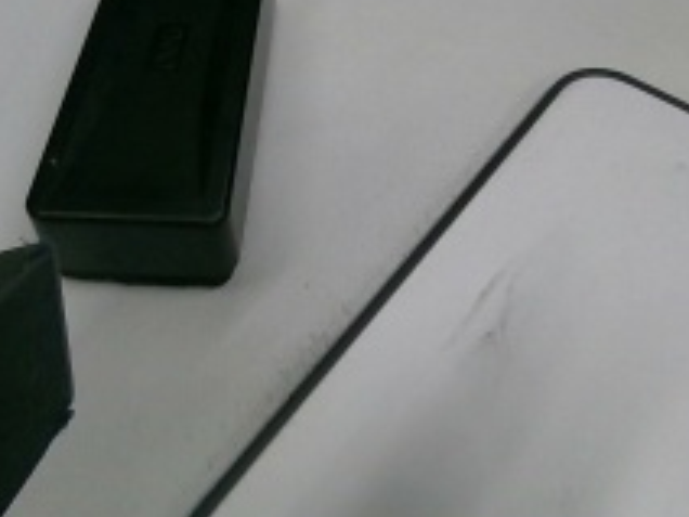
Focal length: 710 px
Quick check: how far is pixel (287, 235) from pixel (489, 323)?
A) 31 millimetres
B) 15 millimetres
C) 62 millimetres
C
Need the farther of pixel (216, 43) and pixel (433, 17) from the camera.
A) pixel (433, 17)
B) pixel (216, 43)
A
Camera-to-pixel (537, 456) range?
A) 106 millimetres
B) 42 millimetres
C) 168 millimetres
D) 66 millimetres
C
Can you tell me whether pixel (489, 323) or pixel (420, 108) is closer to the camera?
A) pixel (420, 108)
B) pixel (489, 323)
B
